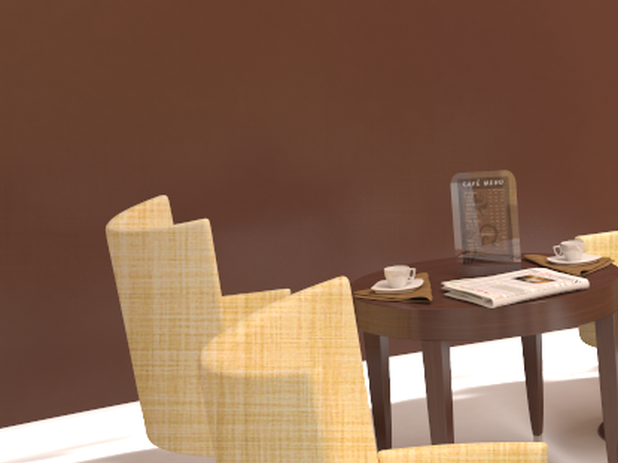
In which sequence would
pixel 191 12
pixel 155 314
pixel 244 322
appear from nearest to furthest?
pixel 244 322 → pixel 155 314 → pixel 191 12

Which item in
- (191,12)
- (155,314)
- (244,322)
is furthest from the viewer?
(191,12)

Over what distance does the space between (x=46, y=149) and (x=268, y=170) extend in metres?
0.87

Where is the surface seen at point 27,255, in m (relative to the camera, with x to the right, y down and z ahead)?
(-1.05, 0.08, 5.15)

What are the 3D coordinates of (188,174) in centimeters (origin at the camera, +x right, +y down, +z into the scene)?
(-47, -23, 533)

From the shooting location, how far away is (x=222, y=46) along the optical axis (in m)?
5.32

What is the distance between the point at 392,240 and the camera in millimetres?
5614

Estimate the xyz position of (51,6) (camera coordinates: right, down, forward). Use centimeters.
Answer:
(-96, -85, 508)

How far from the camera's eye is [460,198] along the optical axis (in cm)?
420

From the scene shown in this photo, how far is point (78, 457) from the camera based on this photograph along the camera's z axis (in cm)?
506

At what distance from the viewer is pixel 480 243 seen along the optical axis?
4.21 metres

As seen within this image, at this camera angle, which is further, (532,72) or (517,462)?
(532,72)

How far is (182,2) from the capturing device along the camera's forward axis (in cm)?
525

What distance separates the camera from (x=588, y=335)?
14.8 ft

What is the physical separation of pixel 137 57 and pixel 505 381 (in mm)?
1983

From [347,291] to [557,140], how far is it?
134 inches

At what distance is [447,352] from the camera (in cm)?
384

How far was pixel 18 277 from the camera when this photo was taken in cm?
515

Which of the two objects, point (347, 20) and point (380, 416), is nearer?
point (380, 416)

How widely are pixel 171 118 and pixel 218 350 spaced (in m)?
3.19

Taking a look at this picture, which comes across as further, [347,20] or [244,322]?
[347,20]

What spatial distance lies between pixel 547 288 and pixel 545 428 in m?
1.17

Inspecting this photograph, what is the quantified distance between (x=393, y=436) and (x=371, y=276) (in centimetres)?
80
